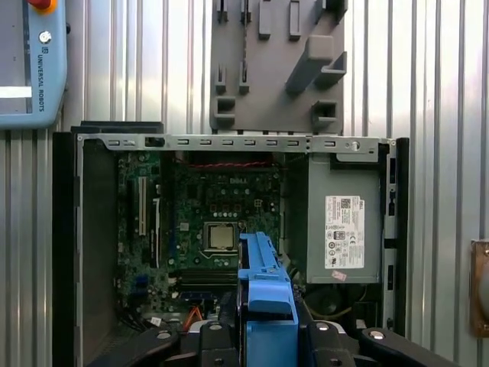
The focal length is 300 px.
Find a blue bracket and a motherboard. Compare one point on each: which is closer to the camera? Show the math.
Blue bracket: pixel (272, 336), depth ~ 12.0 cm
Motherboard: pixel (184, 214), depth ~ 45.6 cm
Compare the depths: 12.0 < 45.6
Closer to the camera: blue bracket
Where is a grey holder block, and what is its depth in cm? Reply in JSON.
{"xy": [316, 56], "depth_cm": 33.1}
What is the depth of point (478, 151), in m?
0.486
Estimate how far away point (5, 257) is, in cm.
46.2
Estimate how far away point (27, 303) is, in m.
0.464
